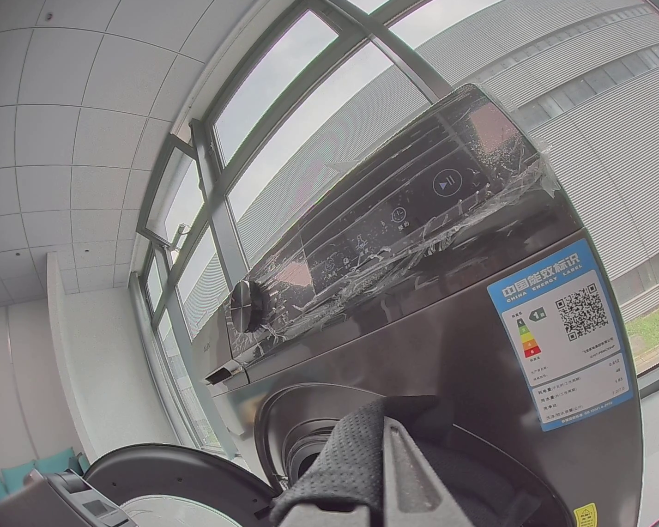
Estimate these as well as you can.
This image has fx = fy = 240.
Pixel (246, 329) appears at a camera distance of 25.0 cm.
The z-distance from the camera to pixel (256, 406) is 30.3 cm.
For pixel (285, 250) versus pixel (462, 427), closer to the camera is pixel (462, 427).
